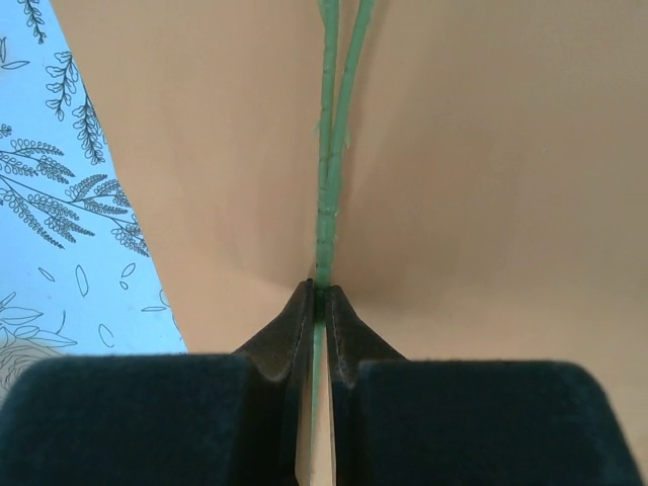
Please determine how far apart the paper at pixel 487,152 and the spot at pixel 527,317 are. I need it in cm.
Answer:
7
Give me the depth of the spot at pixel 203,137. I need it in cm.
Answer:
14
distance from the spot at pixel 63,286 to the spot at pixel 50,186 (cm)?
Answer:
4
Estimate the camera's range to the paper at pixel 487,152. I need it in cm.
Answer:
14
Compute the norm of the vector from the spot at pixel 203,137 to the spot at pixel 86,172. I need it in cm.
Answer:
4
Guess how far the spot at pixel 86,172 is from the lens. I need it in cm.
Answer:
14
